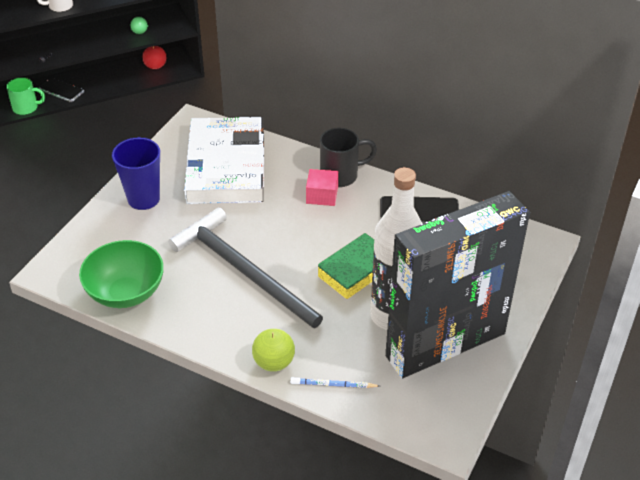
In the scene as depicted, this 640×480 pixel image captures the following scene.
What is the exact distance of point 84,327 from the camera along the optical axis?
9.349 ft

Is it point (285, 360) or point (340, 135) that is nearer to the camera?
point (285, 360)

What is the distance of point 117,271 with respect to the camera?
1712mm

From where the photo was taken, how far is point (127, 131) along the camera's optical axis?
11.346 ft

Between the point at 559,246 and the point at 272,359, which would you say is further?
the point at 559,246

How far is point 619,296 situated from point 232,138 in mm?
1007

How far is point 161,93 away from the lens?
11.838 feet

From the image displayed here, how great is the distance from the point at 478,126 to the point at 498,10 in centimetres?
25.6

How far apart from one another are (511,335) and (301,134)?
743 millimetres

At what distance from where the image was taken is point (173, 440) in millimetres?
2588

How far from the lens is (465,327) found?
1.556 metres

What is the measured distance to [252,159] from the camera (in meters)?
1.876

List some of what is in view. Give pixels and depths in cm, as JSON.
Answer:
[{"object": "bowl", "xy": [122, 273], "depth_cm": 171.3}, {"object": "hammer", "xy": [242, 264], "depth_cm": 170.3}]

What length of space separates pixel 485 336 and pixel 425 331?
142 millimetres

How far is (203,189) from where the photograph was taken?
181.8 cm

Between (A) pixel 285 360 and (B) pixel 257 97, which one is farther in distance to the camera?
(B) pixel 257 97

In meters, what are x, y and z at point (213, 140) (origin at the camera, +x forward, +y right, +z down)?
(1.914, -0.200, -0.187)

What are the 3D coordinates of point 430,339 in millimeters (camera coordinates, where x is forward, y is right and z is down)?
(1530, 166, 149)
